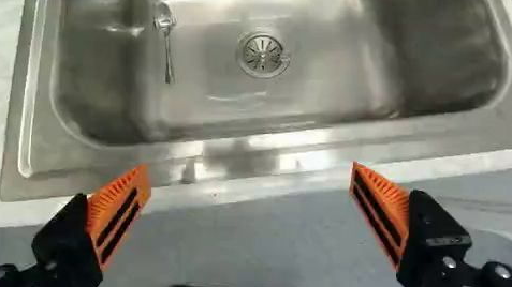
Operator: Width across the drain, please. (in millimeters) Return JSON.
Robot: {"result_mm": 95}
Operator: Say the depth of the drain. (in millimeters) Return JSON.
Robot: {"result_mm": 528}
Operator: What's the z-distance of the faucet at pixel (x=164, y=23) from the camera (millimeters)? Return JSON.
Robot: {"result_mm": 528}
